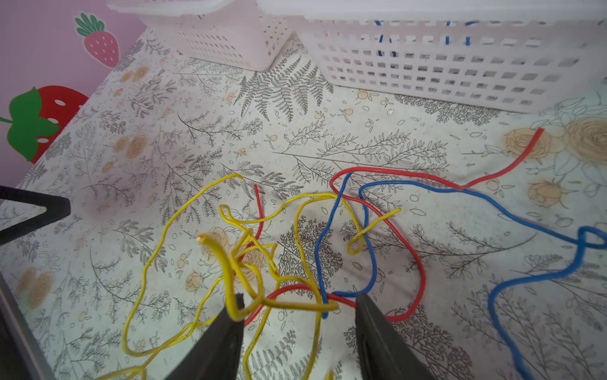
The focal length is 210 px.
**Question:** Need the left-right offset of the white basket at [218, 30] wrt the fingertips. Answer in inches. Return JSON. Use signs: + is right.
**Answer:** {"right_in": -3.4}

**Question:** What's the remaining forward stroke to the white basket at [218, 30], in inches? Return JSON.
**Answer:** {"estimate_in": 8.5}

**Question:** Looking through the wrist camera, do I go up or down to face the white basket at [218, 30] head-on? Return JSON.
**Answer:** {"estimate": "up"}

